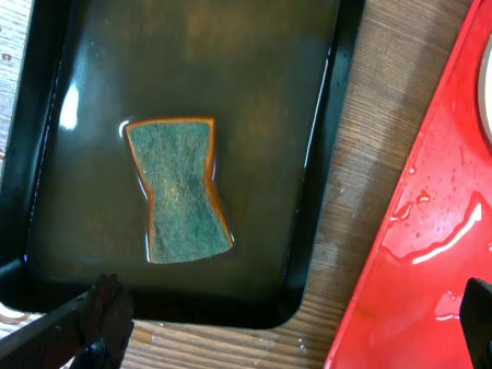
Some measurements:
Query: Relative to my gripper, is the green sponge near (172, 142) on the left or the right? Answer in a sentence.
Result: In the photo, the green sponge near (172, 142) is found to the left of the gripper.
Query: Does the TCP fall short of the green sponge near (172, 142) after 6 cm along its heading? Answer yes or no.
Result: Yes
